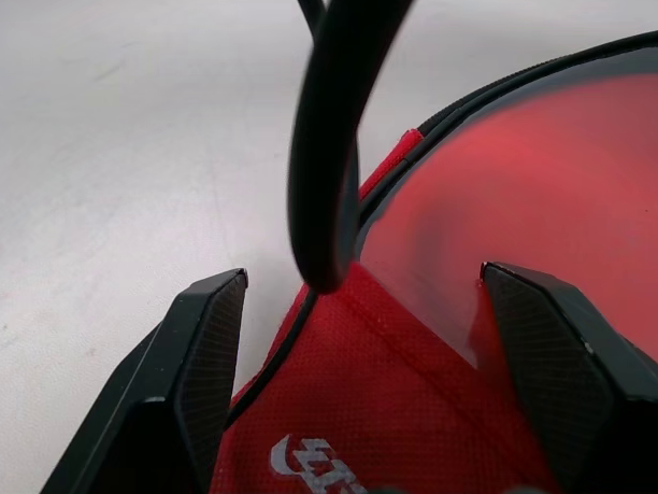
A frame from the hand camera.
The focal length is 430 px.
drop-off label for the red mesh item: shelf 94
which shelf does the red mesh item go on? it goes on shelf 94.
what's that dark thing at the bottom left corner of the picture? it's one of the gripper's fingers.
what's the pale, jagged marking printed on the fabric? a logo
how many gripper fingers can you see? two
Depth to the white logo at pixel (314, 465), please. In cm, please. 8.5
Measure the straight-line distance from the white logo at pixel (314, 465) to point (80, 187). In cm, please. 14.7
